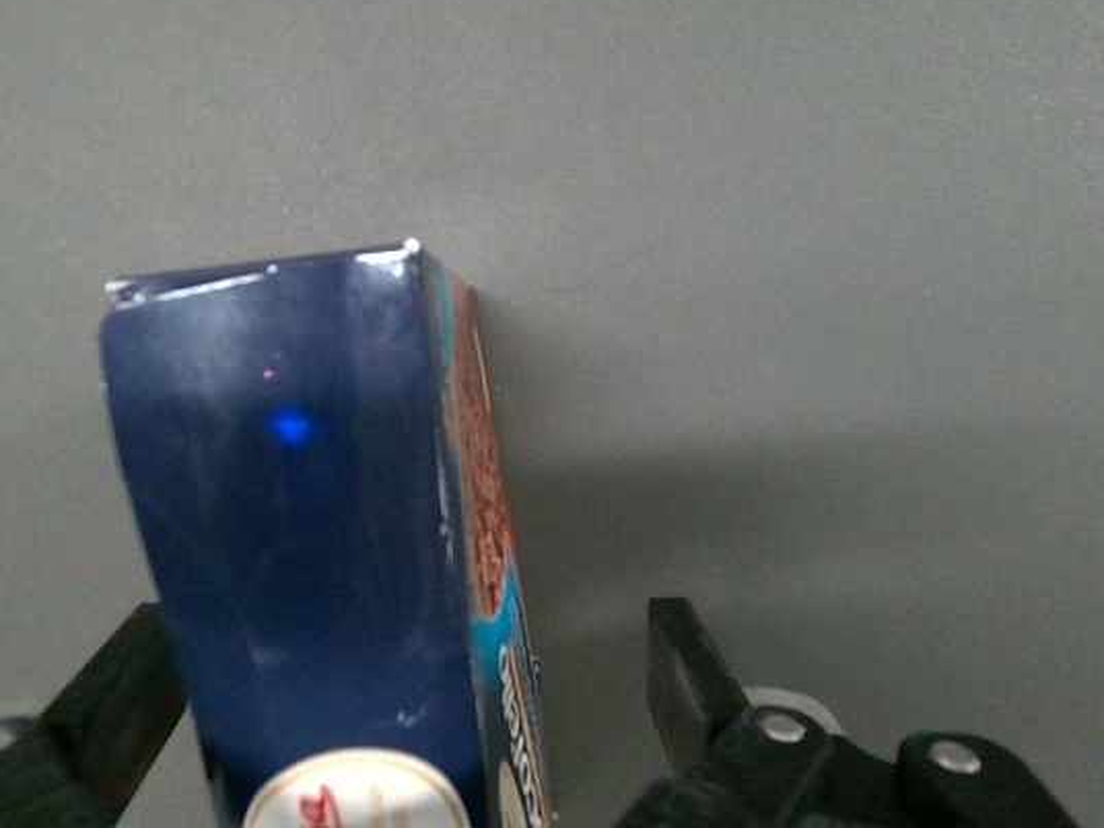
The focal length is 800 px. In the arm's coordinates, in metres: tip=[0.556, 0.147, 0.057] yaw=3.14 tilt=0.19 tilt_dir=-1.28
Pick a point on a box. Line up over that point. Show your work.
Box: at (299, 400)
Spot straight below the gripper: (407, 600)
Error right in the picture ≈ -0.003 m
Error up in the picture ≈ 0.044 m
Picture right, in the arm's axes = (cos(yaw), sin(yaw)) = (cos(3.14), sin(3.14)) = (-1.000, 0.002)
Picture up, in the arm's axes = (-sin(yaw), cos(yaw)) = (-0.002, -1.000)
Move = error right × picture right + error up × picture up = -0.003 × (-1.000, 0.002) + 0.044 × (-0.002, -1.000) = (0.003, -0.044) m
Goal = tip + move = (0.556, 0.147) + (0.003, -0.044) = (0.559, 0.103) m
Length of the move = √(0.003² + (-0.044)²) = 0.044 m
Lined up before moving (within 0.02 m)? 0.044 ≥ 0.02, so no
